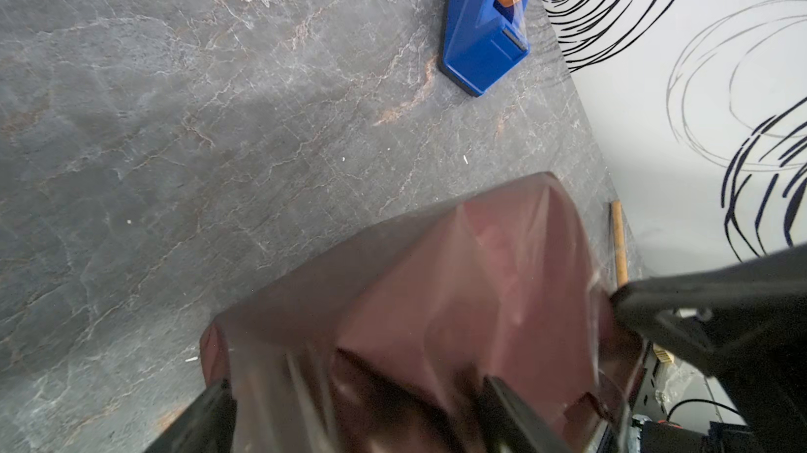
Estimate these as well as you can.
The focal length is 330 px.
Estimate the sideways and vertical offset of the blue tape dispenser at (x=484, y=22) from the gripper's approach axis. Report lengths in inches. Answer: Right: 4.6 inches, then up: 3.5 inches
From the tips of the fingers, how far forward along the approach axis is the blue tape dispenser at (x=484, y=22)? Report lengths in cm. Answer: 28.0 centimeters
